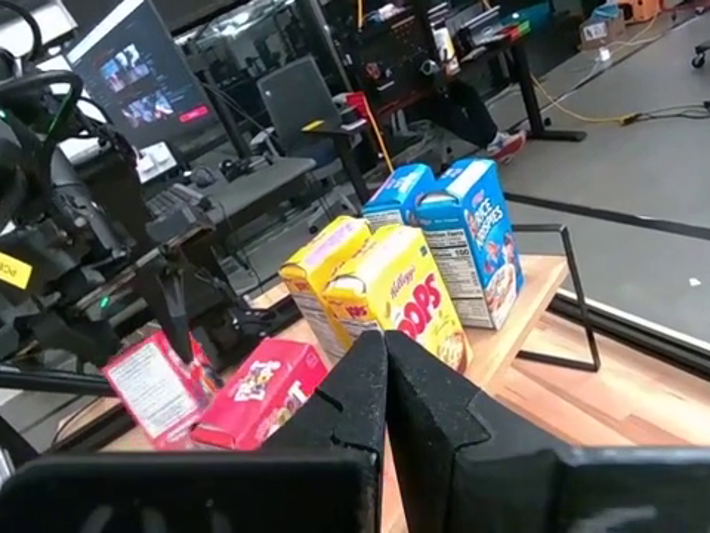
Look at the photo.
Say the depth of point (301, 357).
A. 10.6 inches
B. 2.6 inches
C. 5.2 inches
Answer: A
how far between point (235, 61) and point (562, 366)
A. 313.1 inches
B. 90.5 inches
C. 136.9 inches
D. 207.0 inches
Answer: C
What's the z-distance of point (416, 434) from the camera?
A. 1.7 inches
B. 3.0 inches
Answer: B
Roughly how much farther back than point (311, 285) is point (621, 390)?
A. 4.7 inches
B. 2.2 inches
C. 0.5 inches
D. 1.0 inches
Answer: A
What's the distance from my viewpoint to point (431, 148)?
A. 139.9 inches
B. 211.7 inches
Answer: A
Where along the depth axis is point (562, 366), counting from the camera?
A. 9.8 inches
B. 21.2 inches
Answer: B
